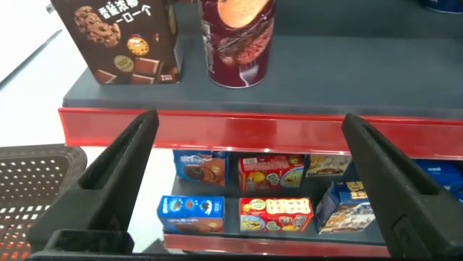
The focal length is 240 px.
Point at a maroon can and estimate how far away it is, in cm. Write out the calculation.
Pixel: (239, 43)
Edge pixels: (205, 44), (270, 44)
Apparent span = 270 − 205 = 65 px
True span ≈ 6.0 cm
Distance = focal length × true span ÷ apparent span = 240 × 6.0 ÷ 65 = 22.2 cm
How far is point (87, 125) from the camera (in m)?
0.235
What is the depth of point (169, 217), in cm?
48.9
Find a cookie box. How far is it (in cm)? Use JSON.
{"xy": [119, 40], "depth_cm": 20.9}
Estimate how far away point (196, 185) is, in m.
0.615
